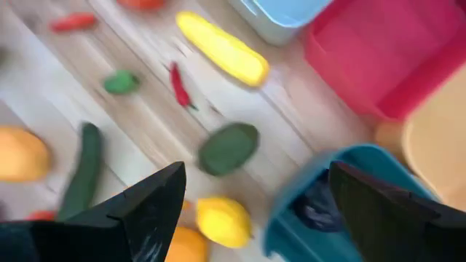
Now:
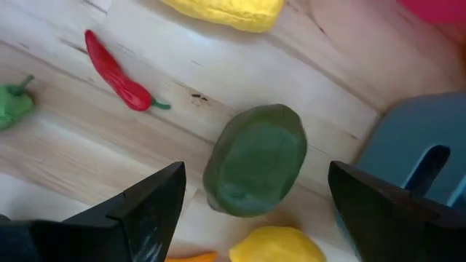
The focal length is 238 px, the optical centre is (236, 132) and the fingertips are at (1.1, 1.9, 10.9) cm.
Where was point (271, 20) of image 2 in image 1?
[257, 82]
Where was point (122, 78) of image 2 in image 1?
[180, 87]
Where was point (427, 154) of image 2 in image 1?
[315, 176]
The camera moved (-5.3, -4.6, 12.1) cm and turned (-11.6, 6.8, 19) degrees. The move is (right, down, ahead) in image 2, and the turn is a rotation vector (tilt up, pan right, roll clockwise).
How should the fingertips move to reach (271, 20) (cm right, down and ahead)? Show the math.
Same point in image 1: (257, 82)
Lens distortion: small
With the camera's turn undone = (257, 82) rotated by (11.6, -6.8, -19) degrees = (203, 30)
Disparity in x = 203 - 271 = -68 px
Pixels from centre = 203 - 236 = -33 px
Depth = (focal length · move right - pixels from centre · move ahead) / disparity = (238 · (-5.3) - (-33) · 12.1) / (-68) = (-1261.4 - (-399.3)) / (-68) = -862.1 / (-68) = 12.7 cm
Right of the camera = (x - centre x) · depth / focal length = (271 - 236) · 12.7 / 238 = 1.9 cm
Down from the camera = (y - centre y) · depth / focal length = (20 - 132) · 12.7 / 238 = -6.0 cm
Offset = (right, down, depth) - fingertips = (1.9, -6.0, 12.7) - (1.1, 1.9, 10.9) = (0.8, -7.9, 1.8) cm
Between the fingers? no
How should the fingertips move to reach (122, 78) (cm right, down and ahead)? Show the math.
Same point in image 1: (180, 87)
Lens distortion: small, but the point shifts too little to triangulate reliably
Depth ≈ 13.8 cm
Right of the camera = (x - centre x) · depth / focal length = (122 - 236) · 13.8 / 238 = -6.6 cm
Down from the camera = (y - centre y) · depth / focal length = (78 - 132) · 13.8 / 238 = -3.1 cm
Offset = (right, down, depth) - fingertips = (-6.6, -3.1, 13.8) - (1.1, 1.9, 10.9) = (-7.7, -5.0, 2.9) cm
Between the fingers? no
